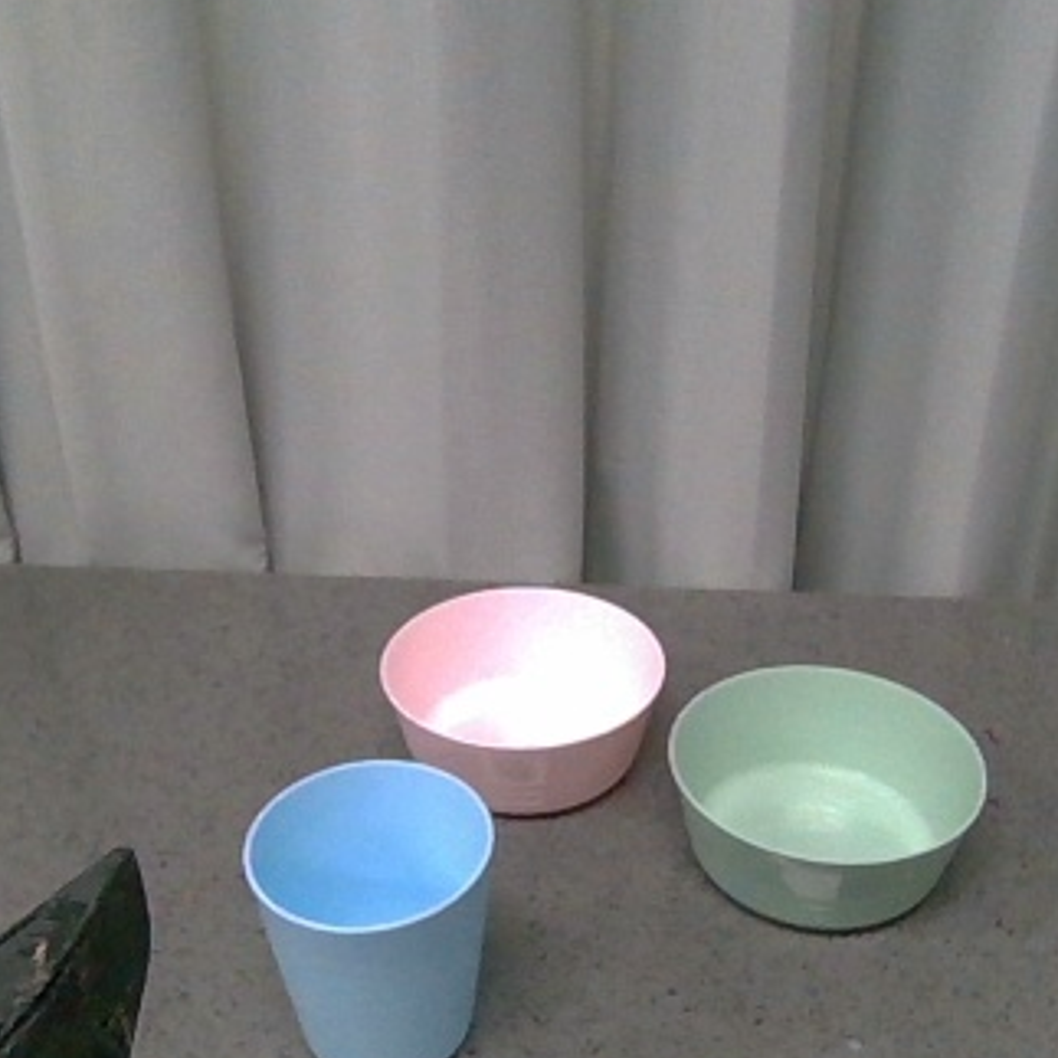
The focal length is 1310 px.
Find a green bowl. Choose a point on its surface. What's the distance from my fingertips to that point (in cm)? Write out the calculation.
Where the fingertips would meet: at (651, 885), depth ~ 10.0 cm
Green bowl: at (827, 781), depth ~ 54.9 cm
Forward = object depth - fingertip depth = 54.9 - 10.0 = 44.9 cm
Right of the fingertips ~ 10.9 cm
Down from the fingertips ~ 5.7 cm
Total distance = sqrt(forward**2 + right**2 + down**2) = sqrt(44.9**2 + 10.9**2 + 5.7**2) = 46.6 cm
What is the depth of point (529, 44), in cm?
56.6
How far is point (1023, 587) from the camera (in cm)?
73.5
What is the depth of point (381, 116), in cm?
58.5
